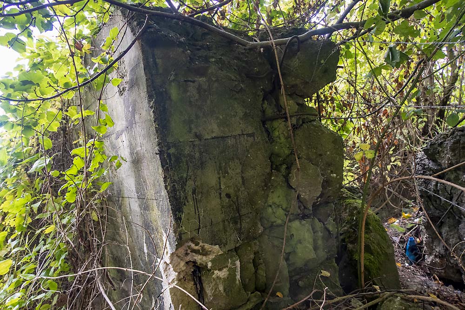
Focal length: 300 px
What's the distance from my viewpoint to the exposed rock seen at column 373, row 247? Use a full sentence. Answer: The distance from the camera to the exposed rock seen at column 373, row 247 is 7 feet.
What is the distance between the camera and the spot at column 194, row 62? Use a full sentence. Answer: From the lens, the spot at column 194, row 62 is about 5 feet away.
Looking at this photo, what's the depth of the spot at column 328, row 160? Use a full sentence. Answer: The picture puts the spot at column 328, row 160 at a depth of 7 feet.
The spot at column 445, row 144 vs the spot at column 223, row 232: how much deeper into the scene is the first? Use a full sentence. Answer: In this image, the spot at column 445, row 144 is behind the spot at column 223, row 232 by roughly 3 feet.
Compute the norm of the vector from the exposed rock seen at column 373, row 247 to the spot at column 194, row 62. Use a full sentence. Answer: As the crow flies, the exposed rock seen at column 373, row 247 to the spot at column 194, row 62 is 6 feet.
